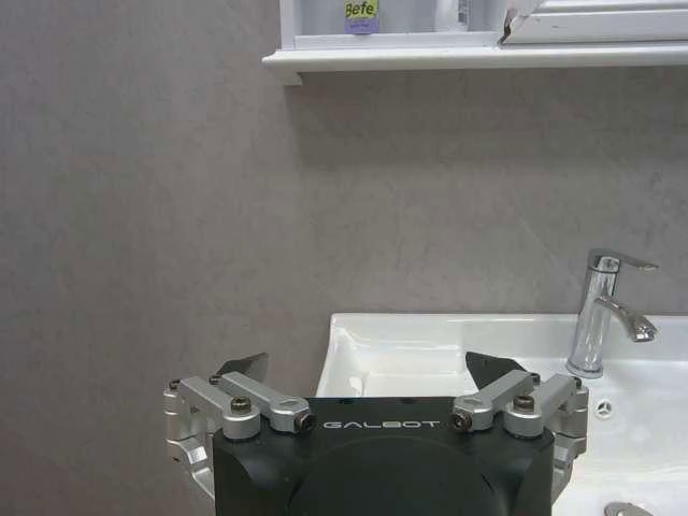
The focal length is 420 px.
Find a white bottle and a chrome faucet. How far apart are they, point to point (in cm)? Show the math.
White bottle: pixel (455, 20), depth: about 53.5 cm
Chrome faucet: pixel (605, 262), depth: about 57.6 cm
Offset across the image: about 37.8 cm
Depth offset = 57.6 - 53.5 = 4.1 cm
Total distance = sqrt(offset across the image^2 + depth offset^2) = sqrt(37.8^2 + 4.1^2) = 38.0 cm
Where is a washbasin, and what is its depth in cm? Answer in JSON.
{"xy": [381, 354], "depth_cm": 66.2}
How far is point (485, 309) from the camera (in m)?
0.70
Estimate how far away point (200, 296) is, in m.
0.72
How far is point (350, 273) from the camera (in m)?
0.70
